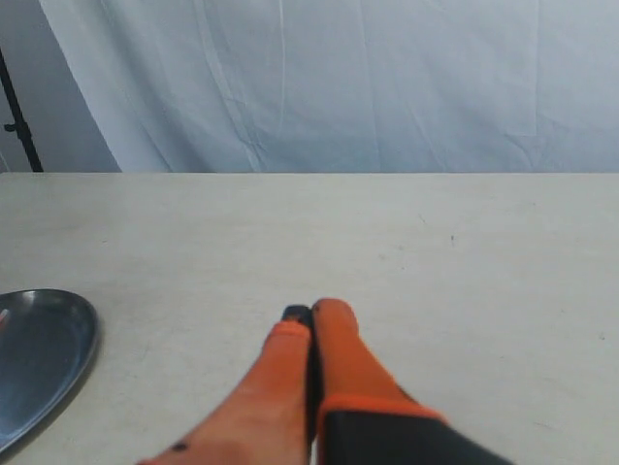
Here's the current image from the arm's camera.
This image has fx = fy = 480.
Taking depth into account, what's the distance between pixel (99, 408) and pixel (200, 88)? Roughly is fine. 0.64 m.
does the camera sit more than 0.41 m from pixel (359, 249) Yes.
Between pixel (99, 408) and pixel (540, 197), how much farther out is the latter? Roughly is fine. 0.17 m.
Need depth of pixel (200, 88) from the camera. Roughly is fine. 0.89 m.
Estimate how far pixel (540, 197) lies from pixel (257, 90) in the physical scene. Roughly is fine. 0.51 m.
